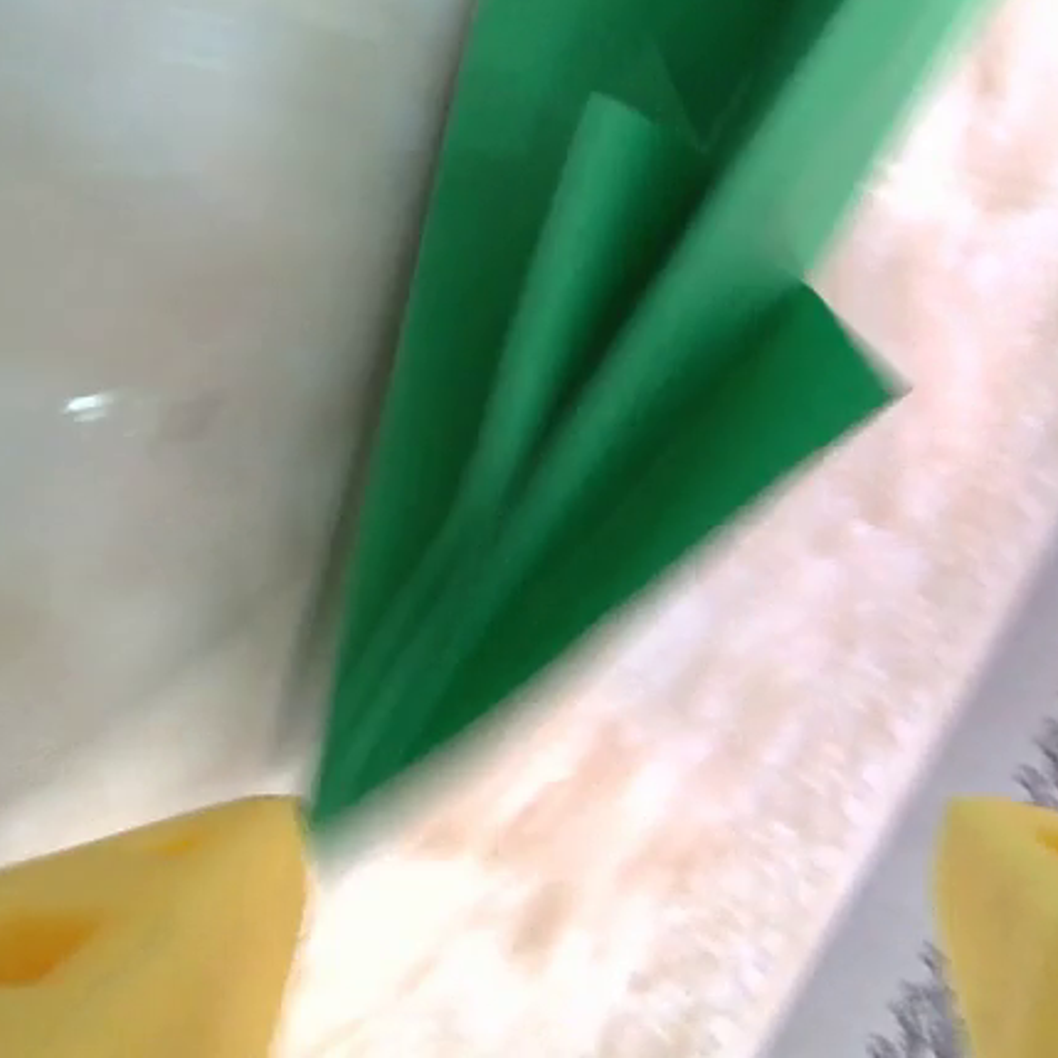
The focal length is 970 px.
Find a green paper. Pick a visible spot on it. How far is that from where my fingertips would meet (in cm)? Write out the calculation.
Where the fingertips would meet: at (624, 842), depth ≈ 9.3 cm
Green paper: at (696, 57), depth ≈ 12.2 cm
Forward = object depth − fingertip depth = 12.2 − 9.3 = 2.9 cm
Right of the fingertips ≈ 0.9 cm
Down from the fingertips ≈ -8.8 cm
Distance = √(forward² + right² + down²) = √(2.9² + 0.9² + (-8.8)²) = 9.3 cm
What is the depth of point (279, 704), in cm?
12.4
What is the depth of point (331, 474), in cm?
11.4
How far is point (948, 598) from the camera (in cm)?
42.0
